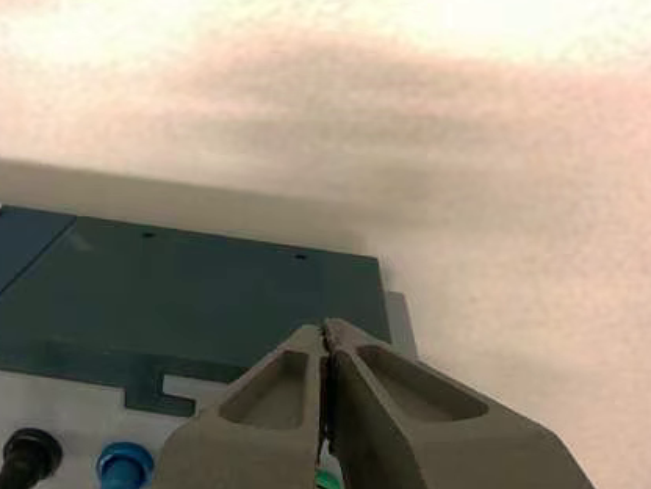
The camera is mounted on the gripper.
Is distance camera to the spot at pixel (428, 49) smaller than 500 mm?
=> yes
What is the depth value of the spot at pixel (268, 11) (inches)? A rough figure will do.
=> 8 in
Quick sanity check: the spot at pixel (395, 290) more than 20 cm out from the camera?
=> yes
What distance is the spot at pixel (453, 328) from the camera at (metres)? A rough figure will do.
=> 0.24 m
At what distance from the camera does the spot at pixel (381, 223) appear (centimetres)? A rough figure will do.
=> 23 cm
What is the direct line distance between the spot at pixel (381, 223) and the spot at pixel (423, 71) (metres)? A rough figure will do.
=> 0.05 m
